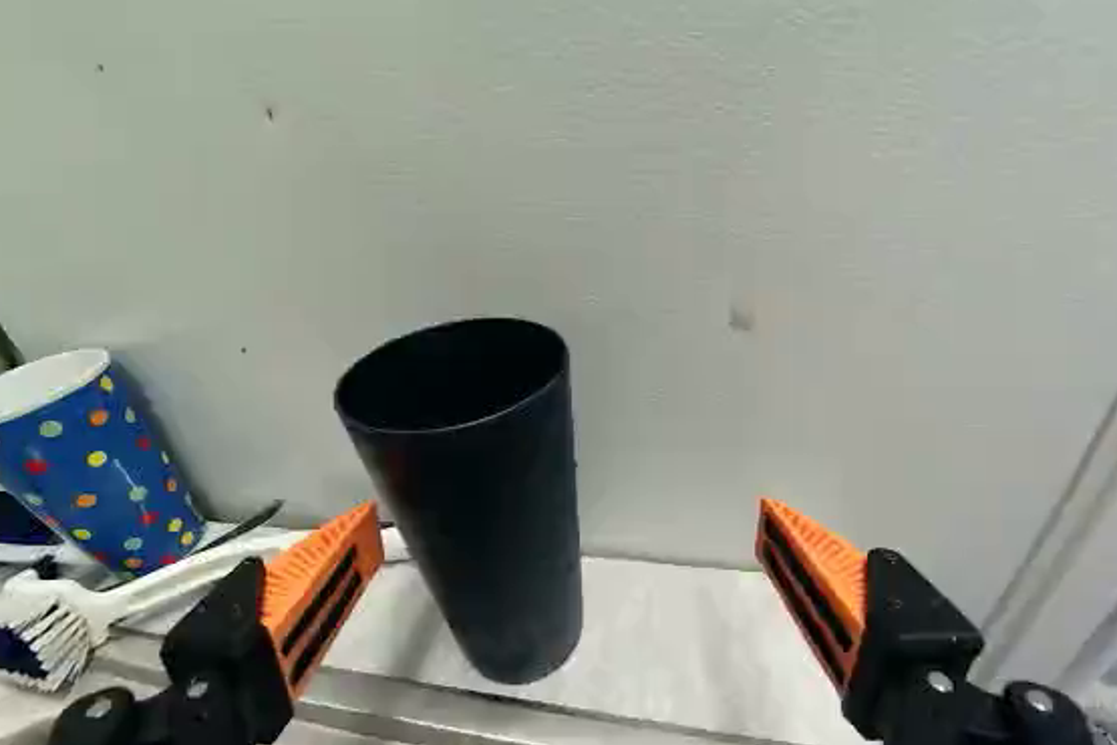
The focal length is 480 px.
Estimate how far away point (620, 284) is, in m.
0.210
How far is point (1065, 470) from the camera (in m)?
0.211
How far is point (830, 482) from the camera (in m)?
0.239
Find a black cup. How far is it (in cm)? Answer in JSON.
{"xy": [494, 530], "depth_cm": 17.3}
